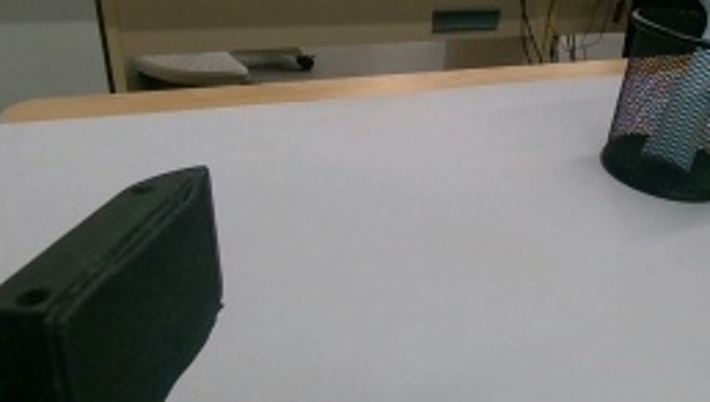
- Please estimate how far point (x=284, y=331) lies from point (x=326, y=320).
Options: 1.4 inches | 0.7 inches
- 0.7 inches
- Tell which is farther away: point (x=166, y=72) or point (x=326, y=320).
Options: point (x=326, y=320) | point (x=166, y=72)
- point (x=166, y=72)
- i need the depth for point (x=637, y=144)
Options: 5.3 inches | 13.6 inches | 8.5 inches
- 13.6 inches
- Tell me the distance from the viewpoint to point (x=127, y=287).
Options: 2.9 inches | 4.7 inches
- 2.9 inches
